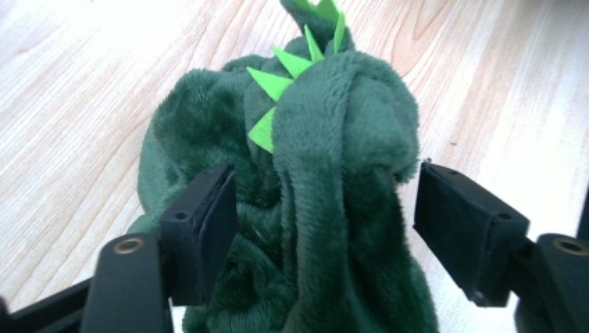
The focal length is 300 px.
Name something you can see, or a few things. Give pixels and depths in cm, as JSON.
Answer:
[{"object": "plush toy", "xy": [334, 139], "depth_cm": 7.3}]

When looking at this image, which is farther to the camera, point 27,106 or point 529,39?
point 529,39

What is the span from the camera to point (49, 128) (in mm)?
182

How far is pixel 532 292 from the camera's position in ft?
0.20

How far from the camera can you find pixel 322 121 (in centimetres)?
7.5

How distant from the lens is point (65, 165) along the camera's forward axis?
176 mm

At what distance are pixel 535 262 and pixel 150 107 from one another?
0.646 ft

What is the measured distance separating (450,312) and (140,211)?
0.18 metres

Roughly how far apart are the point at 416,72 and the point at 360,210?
15.7cm

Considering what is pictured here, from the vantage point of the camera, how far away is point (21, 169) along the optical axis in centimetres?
17.5

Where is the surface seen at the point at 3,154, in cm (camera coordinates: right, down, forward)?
(-17.2, -0.7, 17.7)

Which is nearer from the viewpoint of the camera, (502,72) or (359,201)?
(359,201)

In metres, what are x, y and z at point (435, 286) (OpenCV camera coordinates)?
(0.076, 0.065, 0.161)

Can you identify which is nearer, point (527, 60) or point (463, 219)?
point (463, 219)

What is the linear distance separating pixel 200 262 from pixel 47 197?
15.7 cm

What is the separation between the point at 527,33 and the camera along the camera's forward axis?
0.683 ft

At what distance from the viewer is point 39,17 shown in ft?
0.67

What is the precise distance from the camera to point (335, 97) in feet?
0.25
